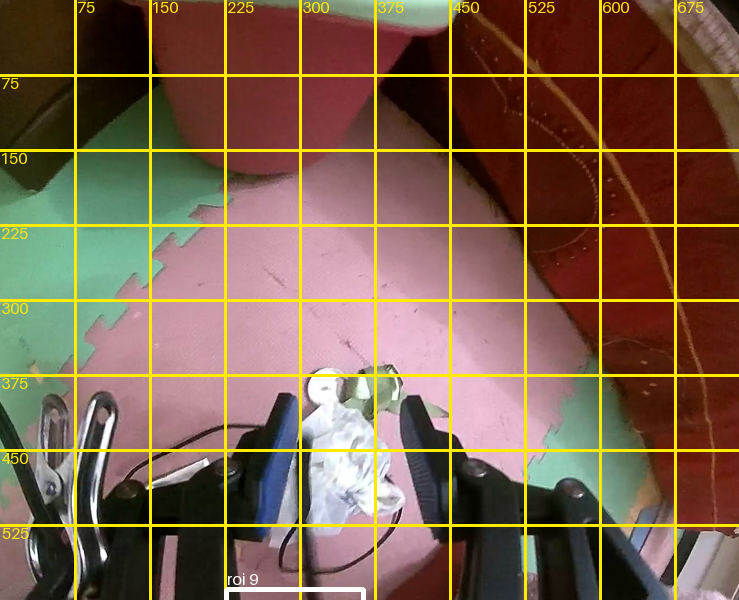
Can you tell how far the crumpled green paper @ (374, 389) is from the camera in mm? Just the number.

334

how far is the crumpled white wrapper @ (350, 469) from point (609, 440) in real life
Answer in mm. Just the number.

552

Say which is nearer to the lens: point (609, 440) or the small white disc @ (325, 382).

small white disc @ (325, 382)

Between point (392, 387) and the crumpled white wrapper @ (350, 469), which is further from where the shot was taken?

point (392, 387)

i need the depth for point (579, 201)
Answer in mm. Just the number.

315

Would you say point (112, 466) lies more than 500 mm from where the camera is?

No

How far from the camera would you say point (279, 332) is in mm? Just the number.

326

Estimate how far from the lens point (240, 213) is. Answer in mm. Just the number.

325

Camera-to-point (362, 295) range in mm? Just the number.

359

